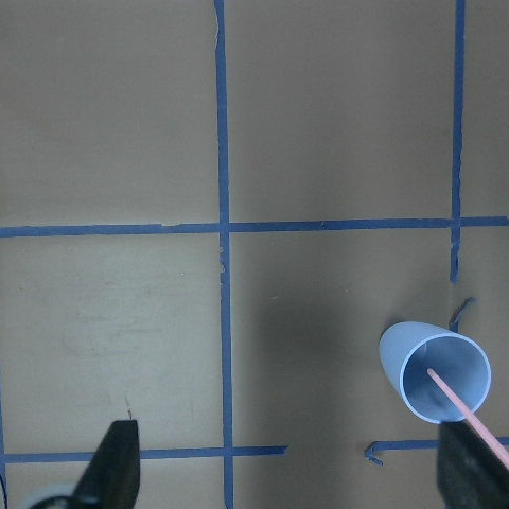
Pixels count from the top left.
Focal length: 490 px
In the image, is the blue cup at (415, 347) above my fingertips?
Yes

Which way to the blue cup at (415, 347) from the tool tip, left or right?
Right

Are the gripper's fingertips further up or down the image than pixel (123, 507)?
Up

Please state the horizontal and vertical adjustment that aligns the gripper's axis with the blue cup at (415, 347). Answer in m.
0.132 m right, then 0.049 m down

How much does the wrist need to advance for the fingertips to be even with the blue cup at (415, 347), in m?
0.258 m

